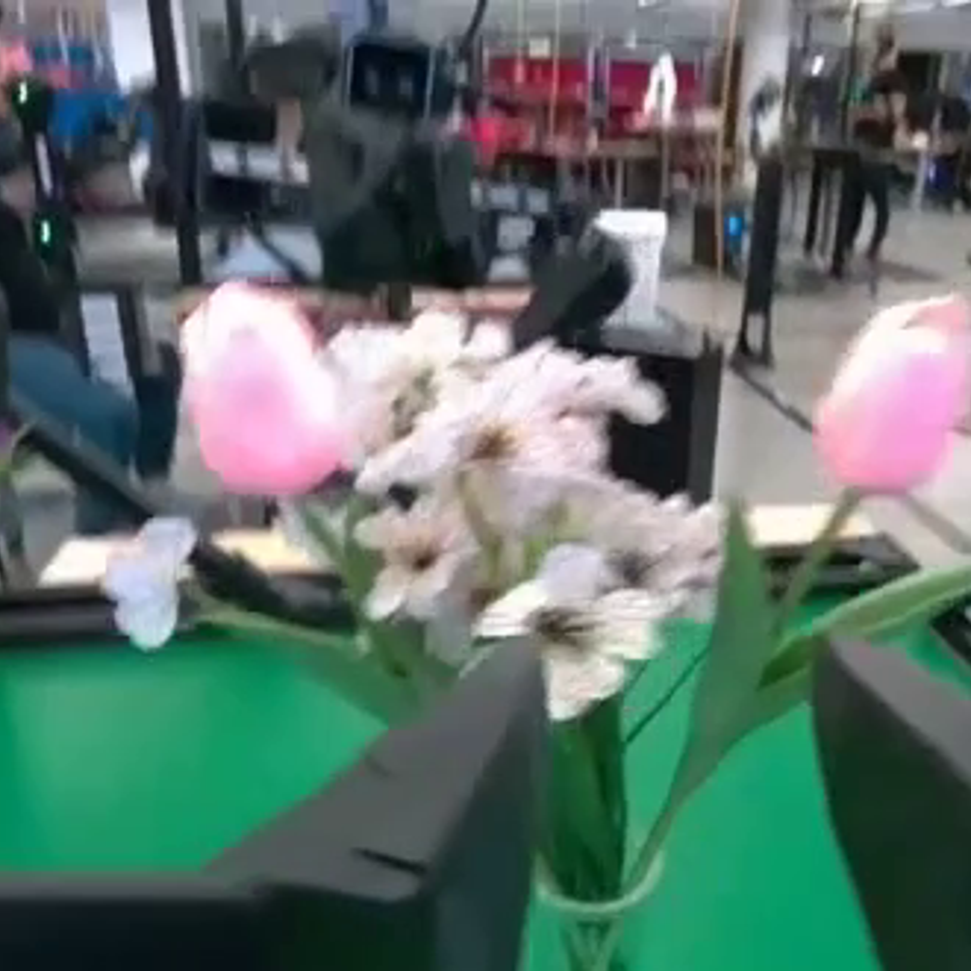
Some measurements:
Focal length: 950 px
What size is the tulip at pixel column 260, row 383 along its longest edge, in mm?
48 millimetres.
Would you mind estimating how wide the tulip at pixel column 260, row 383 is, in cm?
3.3 centimetres.
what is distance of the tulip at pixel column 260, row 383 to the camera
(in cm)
20.7 centimetres.
